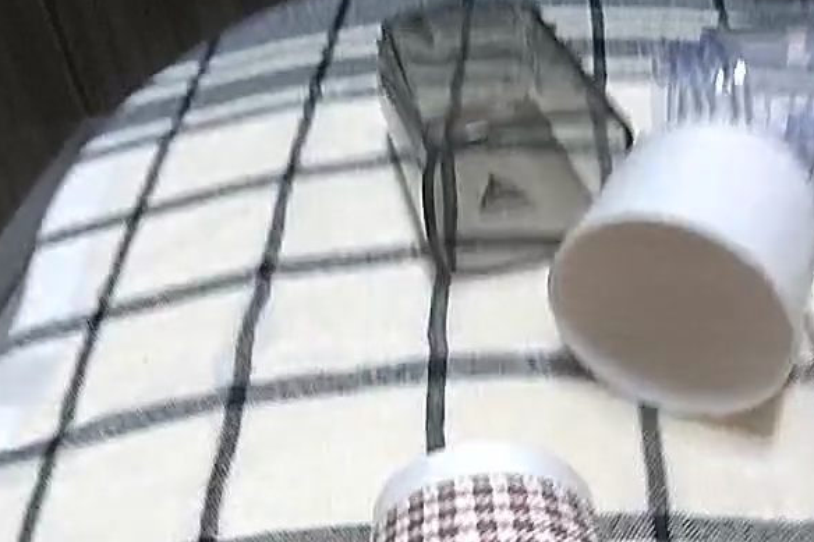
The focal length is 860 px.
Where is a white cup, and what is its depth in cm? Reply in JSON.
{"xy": [686, 276], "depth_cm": 20.3}
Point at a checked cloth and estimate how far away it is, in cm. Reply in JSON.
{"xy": [229, 339], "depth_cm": 26.6}
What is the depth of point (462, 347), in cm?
25.7
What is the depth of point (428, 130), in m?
0.245
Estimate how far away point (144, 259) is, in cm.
29.3
